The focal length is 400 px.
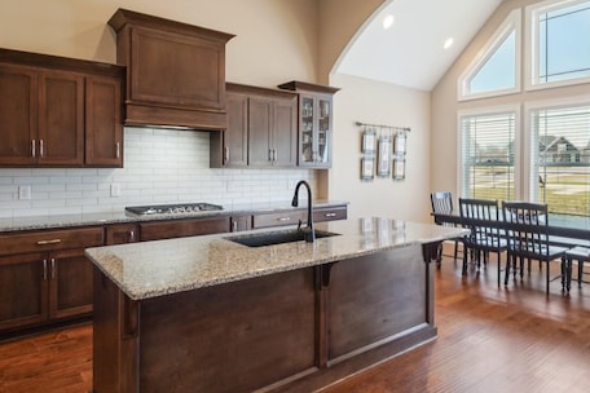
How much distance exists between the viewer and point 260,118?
477cm

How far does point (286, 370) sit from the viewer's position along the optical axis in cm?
241

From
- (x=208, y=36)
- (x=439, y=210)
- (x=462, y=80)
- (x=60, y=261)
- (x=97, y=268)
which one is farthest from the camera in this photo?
(x=462, y=80)

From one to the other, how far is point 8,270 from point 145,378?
192 cm

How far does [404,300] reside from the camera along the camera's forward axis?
10.1 ft

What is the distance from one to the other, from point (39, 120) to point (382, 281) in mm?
3055

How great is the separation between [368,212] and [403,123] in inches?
68.0

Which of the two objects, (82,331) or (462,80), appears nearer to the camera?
(82,331)

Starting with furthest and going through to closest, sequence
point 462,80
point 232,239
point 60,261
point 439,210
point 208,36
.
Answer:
point 462,80
point 439,210
point 208,36
point 60,261
point 232,239

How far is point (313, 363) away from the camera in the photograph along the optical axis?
2.54 m

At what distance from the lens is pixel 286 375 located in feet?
7.91

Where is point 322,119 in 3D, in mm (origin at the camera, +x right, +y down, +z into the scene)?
(375, -1048, 5402)

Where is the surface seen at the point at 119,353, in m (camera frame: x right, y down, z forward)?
(-0.79, 0.70, 1.84)

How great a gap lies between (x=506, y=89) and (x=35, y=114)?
639cm

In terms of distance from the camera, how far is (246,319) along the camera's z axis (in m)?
2.24

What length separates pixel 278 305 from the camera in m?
2.37

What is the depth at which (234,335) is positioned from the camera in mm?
2194

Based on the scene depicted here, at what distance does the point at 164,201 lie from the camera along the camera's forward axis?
4432mm

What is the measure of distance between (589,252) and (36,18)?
19.4 ft

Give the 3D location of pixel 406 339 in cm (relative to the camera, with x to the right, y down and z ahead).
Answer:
(83, 106, 307)

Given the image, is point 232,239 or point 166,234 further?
point 166,234

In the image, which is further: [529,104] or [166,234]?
[529,104]

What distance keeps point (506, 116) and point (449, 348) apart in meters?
4.66
